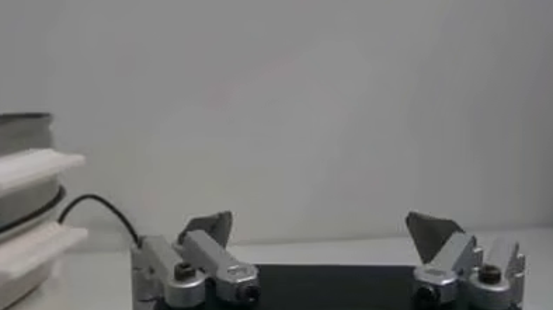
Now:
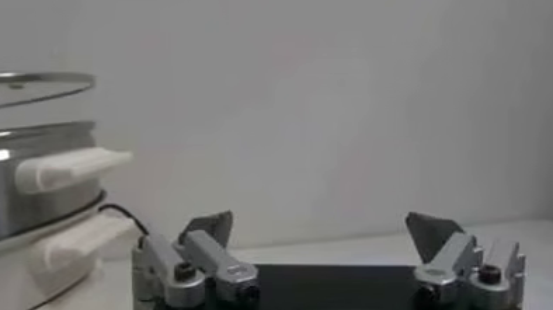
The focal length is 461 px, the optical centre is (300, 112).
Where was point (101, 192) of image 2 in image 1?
[58, 195]
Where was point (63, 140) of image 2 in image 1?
[5, 142]
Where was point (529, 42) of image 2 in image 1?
[550, 34]
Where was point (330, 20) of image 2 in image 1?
[330, 3]
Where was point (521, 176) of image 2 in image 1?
[533, 179]
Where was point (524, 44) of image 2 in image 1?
[544, 35]
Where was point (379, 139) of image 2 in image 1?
[379, 135]
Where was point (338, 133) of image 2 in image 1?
[335, 127]
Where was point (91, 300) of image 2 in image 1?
out of view
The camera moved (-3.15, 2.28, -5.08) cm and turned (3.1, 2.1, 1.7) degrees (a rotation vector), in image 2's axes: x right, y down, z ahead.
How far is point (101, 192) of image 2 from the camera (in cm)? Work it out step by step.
In image 1: (58, 195)
Lens distortion: small
Corrected for the turn = (58, 195) rotated by (-3.1, -2.1, -1.7) degrees = (36, 231)
Disparity in x = 36 − 101 = -65 px
Pixels from centre = 36 − 300 = -264 px
Depth = (focal length × move right − pixels from centre × move ahead) / disparity = (461 × (-3.15) − (-264) × (-5.08)) / (-65) = (-1452.15 − 1341.12) / (-65) = -2793.27 / (-65) = 43.0 cm
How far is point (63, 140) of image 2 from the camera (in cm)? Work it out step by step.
In image 1: (5, 142)
Lens distortion: small
Corrected for the turn = (5, 142) rotated by (-3.1, -2.1, -1.7) degrees = (-20, 178)
Disparity in x = -20 − 63 = -83 px
Pixels from centre = -20 − 300 = -320 px
Depth = (focal length × move right − pixels from centre × move ahead) / disparity = (461 × (-3.15) − (-320) × (-5.08)) / (-83) = (-1452.15 − 1625.6) / (-83) = -3077.75 / (-83) = 37.1 cm
